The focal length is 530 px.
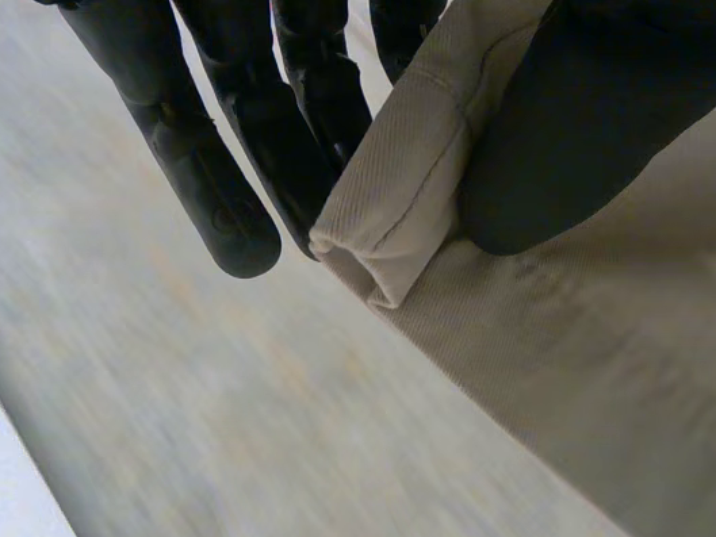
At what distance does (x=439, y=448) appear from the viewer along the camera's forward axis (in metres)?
0.53

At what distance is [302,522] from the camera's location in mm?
528

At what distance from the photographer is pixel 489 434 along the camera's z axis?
525 millimetres

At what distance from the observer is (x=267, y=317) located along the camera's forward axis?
1.881 feet

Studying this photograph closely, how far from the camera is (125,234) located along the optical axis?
61.4 cm

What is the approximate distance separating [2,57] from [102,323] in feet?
1.25

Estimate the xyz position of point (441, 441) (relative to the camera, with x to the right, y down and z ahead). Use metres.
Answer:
(0.084, 0.174, 0.528)

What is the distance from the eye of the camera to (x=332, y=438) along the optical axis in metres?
0.54

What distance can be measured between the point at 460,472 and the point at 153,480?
31.3 cm

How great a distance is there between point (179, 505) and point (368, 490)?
0.19 meters

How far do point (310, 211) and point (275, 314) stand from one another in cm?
45.0

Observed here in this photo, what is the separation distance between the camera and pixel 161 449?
1.834 feet

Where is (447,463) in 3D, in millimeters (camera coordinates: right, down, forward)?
(89, 194, 524)

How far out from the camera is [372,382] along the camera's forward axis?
1.795 feet

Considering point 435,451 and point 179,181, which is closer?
point 179,181

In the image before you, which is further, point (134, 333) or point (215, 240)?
point (134, 333)

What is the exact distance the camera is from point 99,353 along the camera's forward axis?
589 millimetres

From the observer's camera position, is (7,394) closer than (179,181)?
No

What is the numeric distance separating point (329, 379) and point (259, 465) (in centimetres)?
11.2

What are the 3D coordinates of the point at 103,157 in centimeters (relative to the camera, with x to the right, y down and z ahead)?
(-29.8, -13.1, 63.8)

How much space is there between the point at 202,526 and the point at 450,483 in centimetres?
25.2
